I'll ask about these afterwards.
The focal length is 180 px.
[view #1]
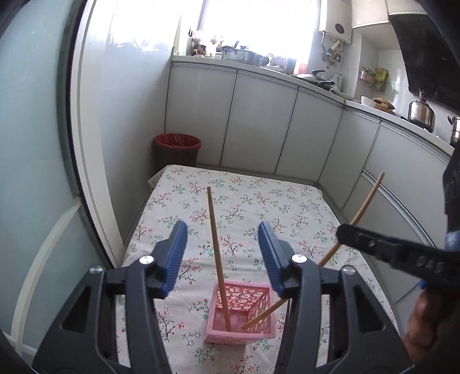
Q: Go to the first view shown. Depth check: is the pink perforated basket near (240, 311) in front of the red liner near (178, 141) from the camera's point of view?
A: Yes
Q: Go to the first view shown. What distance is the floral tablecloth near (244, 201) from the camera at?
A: Maybe 0.510 metres.
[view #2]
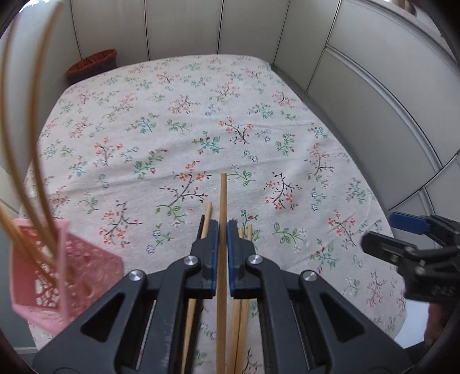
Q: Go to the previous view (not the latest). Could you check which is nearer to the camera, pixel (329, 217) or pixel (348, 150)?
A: It looks like pixel (329, 217) is nearer.
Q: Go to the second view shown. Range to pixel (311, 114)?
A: Pixel (311, 114) sits about 0.306 metres away.
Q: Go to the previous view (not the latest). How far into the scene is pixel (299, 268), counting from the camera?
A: It's 0.069 metres away.
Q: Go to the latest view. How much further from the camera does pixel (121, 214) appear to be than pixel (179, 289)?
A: Estimated 0.122 metres.
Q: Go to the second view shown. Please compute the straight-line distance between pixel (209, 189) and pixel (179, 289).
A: My estimate is 0.153 metres.
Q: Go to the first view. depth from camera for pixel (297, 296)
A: Around 0.055 metres.
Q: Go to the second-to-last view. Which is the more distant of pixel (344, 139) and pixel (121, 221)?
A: Pixel (344, 139) is the more distant one.
